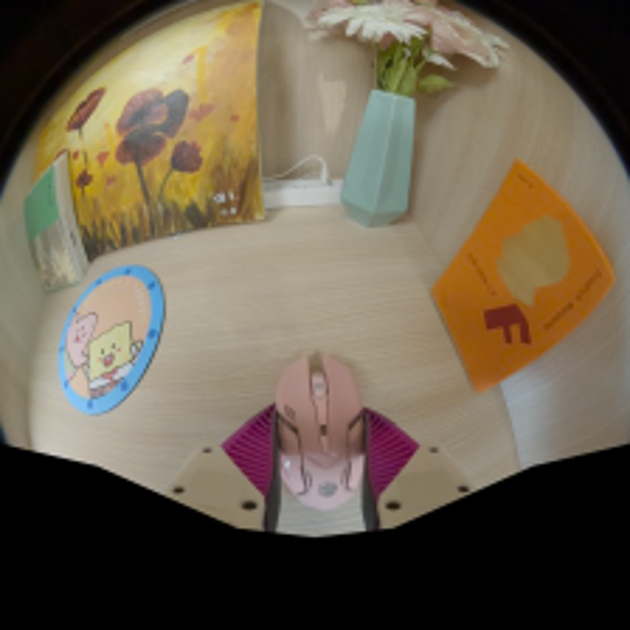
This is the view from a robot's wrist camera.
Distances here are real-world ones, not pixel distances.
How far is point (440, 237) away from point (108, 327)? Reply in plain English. As the crow flies, point (440, 237) to point (108, 327) is 45.3 cm.
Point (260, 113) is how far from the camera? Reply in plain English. The z-distance from the camera to point (260, 113) is 27.0 cm.
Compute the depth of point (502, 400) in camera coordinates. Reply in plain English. The distance between the lens and point (502, 400) is 19.8 cm.
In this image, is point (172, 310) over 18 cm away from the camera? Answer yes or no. Yes
